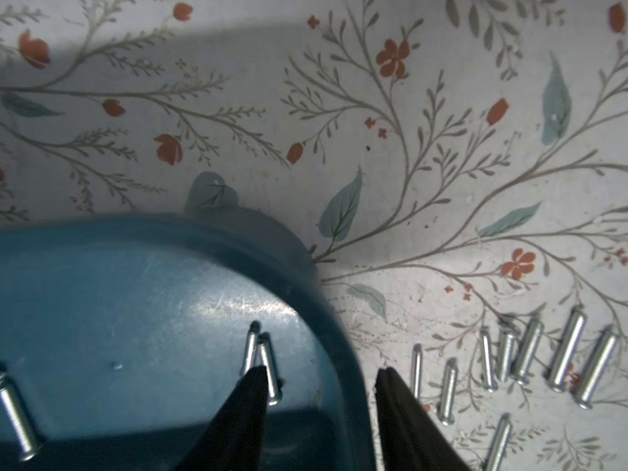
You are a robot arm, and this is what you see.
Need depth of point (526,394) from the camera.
That's 14.9cm.
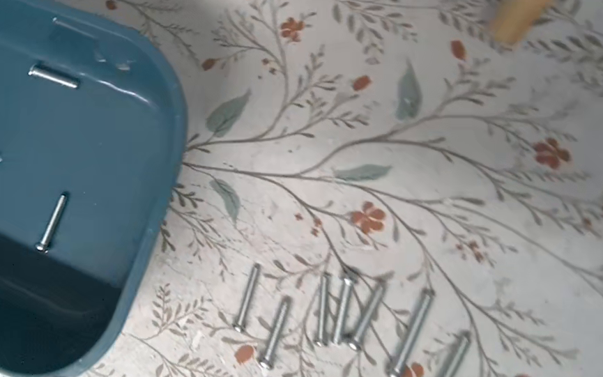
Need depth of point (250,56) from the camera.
That's 27.8cm.
